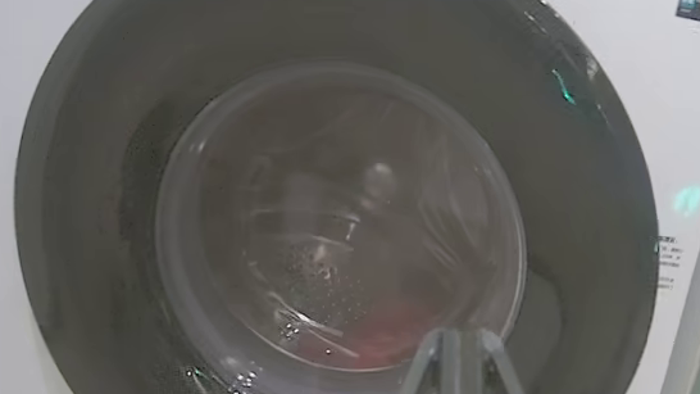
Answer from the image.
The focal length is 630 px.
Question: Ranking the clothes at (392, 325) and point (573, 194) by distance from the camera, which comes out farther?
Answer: The clothes at (392, 325)

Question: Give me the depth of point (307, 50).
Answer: 49.2 cm

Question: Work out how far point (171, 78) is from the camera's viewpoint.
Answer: 50.5 cm

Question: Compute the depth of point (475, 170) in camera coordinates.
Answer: 50.6 cm

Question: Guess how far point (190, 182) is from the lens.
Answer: 55.7 cm

